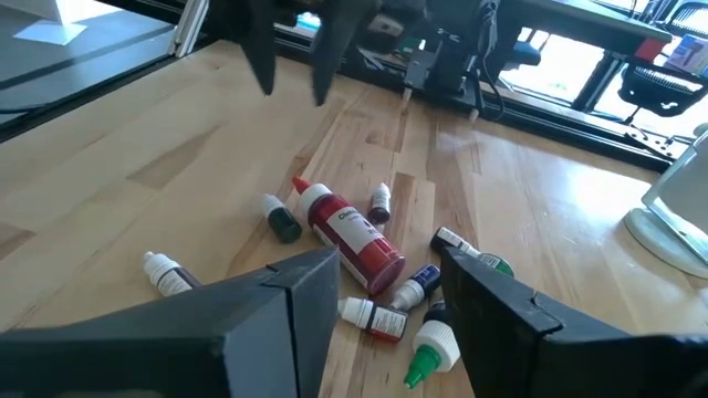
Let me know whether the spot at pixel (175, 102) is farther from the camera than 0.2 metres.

yes

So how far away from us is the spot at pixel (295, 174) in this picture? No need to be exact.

Its depth is about 0.34 metres.

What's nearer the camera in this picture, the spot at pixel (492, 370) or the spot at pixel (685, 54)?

The spot at pixel (492, 370) is nearer.

